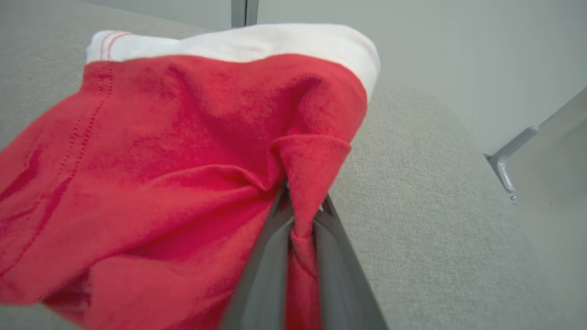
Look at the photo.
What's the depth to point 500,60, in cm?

Estimated at 60.8 cm.

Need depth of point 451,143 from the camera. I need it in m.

About 0.285 m from the camera.

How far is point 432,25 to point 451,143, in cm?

Just about 47.0 cm.

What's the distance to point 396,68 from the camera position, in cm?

Looks like 66.6 cm.

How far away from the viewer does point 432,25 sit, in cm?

Estimated at 57.5 cm.

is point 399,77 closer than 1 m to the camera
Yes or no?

Yes.

